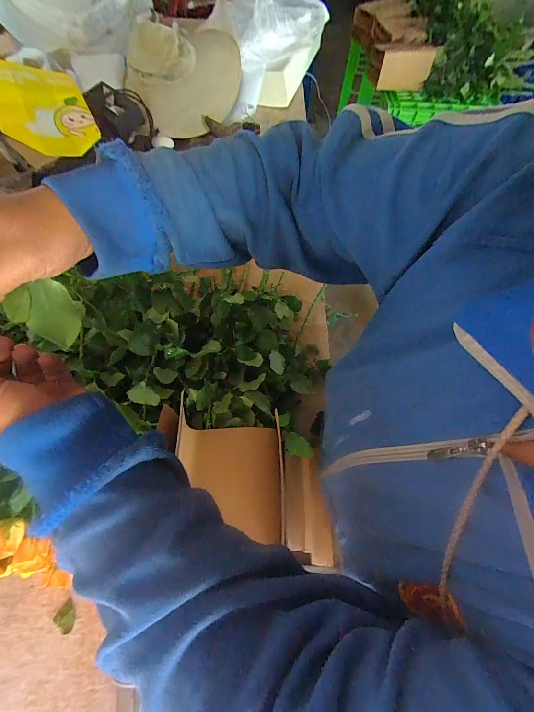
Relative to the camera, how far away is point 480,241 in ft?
0.658

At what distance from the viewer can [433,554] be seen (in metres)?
0.200

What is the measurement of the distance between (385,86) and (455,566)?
182.2 centimetres

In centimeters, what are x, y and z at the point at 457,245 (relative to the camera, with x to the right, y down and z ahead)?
(13.5, -7.8, 21.1)

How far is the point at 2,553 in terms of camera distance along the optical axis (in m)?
0.392

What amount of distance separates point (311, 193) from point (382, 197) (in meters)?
0.066

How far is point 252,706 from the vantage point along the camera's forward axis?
15.0cm

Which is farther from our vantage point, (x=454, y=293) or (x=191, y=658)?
(x=454, y=293)

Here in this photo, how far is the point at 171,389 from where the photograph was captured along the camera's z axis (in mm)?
470

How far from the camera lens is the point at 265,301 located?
0.598m

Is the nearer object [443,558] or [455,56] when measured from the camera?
[443,558]

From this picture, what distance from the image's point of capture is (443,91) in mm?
1322

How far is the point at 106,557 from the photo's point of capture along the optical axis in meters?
0.174

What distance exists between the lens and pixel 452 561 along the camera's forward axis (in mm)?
186

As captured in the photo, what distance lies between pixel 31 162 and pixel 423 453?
110.3 centimetres

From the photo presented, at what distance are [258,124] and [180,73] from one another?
29.3 cm

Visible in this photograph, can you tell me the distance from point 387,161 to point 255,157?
4.49 inches

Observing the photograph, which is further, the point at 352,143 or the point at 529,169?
the point at 352,143

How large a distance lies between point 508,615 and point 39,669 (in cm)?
62.3

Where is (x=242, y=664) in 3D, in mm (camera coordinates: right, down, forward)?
(-13, 166, 161)

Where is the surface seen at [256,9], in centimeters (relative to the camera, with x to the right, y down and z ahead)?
(-3.9, -129.5, 111.5)

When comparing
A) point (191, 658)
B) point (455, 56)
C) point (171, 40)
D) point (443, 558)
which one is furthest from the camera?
point (455, 56)

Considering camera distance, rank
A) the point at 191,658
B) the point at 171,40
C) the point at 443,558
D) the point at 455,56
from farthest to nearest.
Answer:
the point at 455,56
the point at 171,40
the point at 443,558
the point at 191,658
